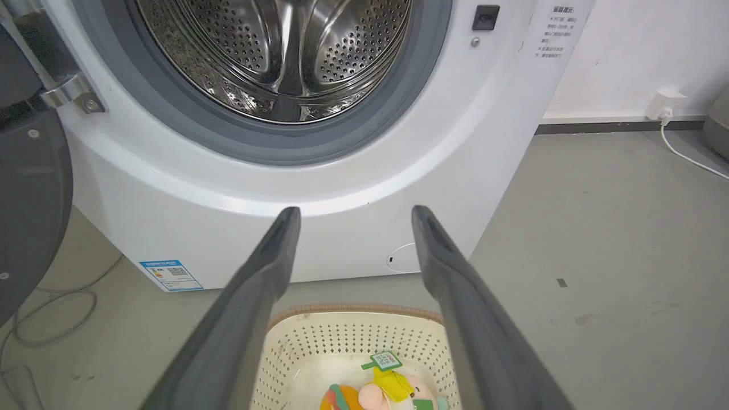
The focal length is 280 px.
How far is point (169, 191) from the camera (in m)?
0.360
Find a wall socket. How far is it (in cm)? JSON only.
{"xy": [656, 106], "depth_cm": 89.6}
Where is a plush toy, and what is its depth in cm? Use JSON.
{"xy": [340, 396], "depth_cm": 38.1}
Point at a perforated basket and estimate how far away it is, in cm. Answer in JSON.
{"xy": [325, 337], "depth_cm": 44.4}
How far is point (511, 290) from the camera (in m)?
0.575
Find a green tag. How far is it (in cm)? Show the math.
Position in the image: (385, 360)
Endpoints: (361, 368), (397, 357)
Apparent size = √((397 - 361)² + (368 - 357)²) = 38 px
True size ≈ 5.8 cm
Distance from the camera = focal length · true size / apparent size = 280 · 5.8 / 38 = 42.7 cm
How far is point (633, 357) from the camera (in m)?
0.476
